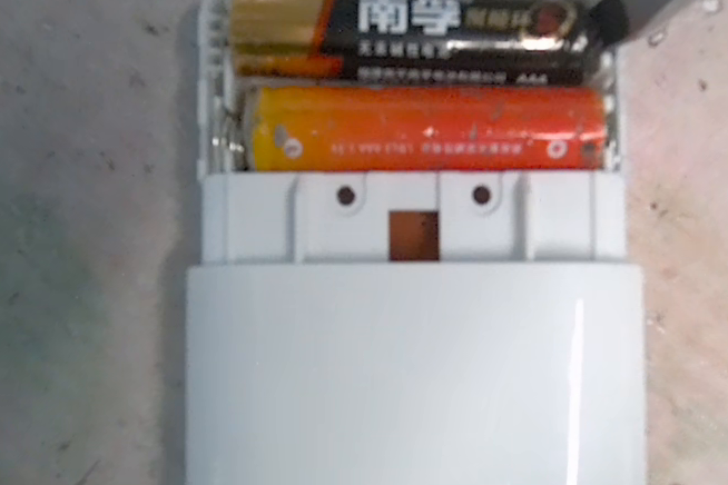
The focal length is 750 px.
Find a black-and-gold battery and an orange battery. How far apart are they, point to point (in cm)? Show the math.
Black-and-gold battery: pixel (449, 28), depth ≈ 9.1 cm
Orange battery: pixel (426, 130), depth ≈ 8.8 cm
Difference in the image plane ≈ 1.2 cm
Depth difference = 9.1 − 8.8 = 0.3 cm
Total distance = √(difference in the image plane² + depth difference²) = √(1.2² + 0.3²) = 1.2 cm
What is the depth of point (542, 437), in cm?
8.3
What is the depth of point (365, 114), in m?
0.088
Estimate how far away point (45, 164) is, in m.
0.100
